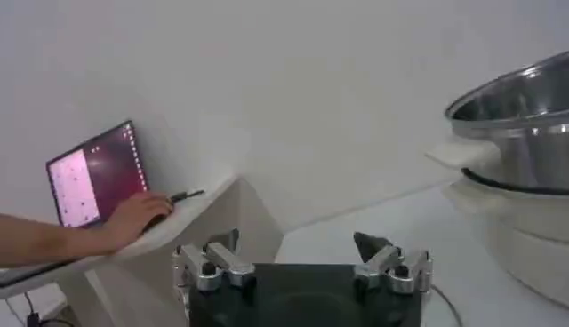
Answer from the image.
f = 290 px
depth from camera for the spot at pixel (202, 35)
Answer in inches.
27.0 inches
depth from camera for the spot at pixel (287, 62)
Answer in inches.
26.1 inches
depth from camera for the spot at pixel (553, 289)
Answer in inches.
12.2 inches
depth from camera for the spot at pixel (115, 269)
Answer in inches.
36.2 inches
